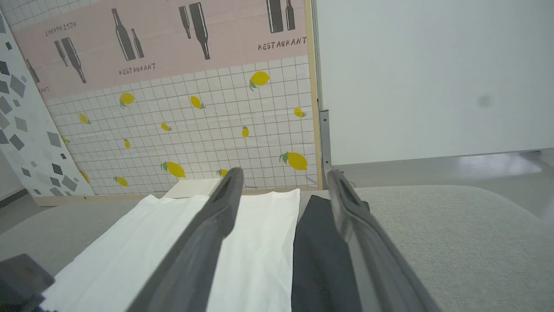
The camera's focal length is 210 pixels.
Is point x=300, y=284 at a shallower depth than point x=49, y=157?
Yep.
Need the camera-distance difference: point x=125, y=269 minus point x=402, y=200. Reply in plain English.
Something like -6.7 cm.
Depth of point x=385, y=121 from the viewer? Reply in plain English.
Approximately 98.0 cm.
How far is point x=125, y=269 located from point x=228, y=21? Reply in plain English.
I'd say 77.9 cm.
